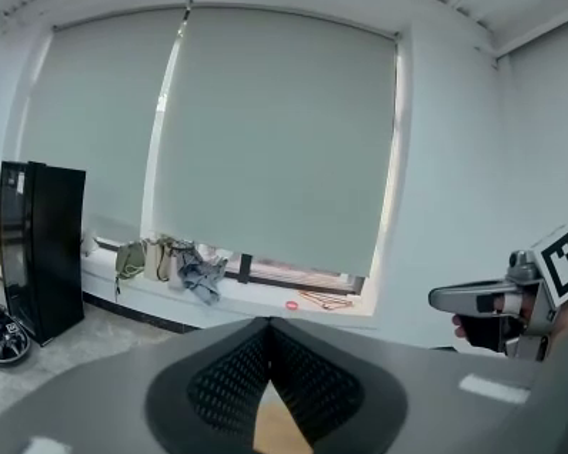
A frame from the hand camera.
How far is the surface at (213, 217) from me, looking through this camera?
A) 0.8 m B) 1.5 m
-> B
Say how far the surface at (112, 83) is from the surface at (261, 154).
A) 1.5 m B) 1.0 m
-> A
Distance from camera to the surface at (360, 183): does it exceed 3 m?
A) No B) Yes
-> A
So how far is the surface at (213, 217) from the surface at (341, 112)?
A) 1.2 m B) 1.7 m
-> A
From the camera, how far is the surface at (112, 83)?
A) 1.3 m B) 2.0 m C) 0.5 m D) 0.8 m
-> A
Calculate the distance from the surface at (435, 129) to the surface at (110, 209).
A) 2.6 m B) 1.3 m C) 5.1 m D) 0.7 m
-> A
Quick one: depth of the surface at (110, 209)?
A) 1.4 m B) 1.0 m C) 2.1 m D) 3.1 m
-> A
